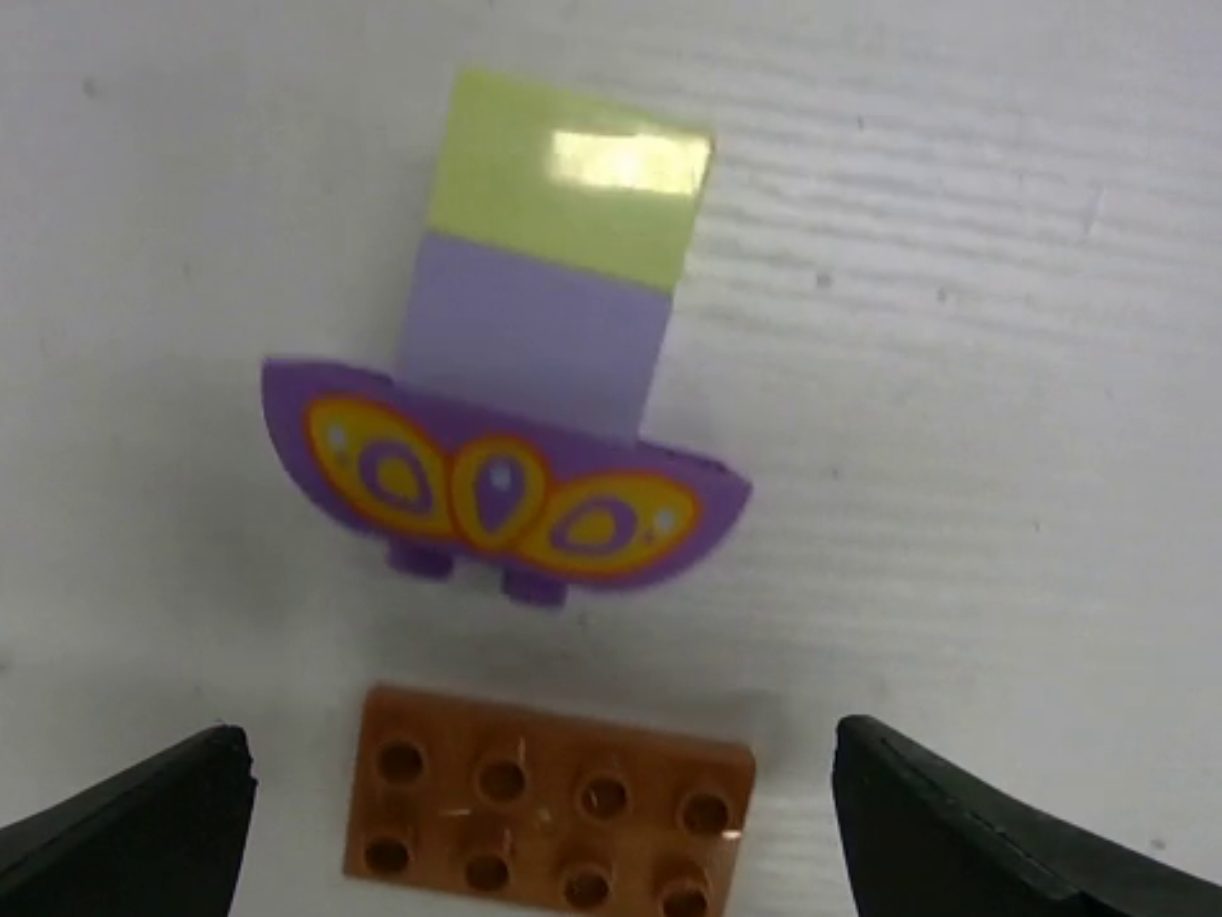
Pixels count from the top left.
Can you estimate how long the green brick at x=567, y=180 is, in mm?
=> 31
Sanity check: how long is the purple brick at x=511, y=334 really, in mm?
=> 31
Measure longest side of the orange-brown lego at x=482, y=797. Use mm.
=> 62
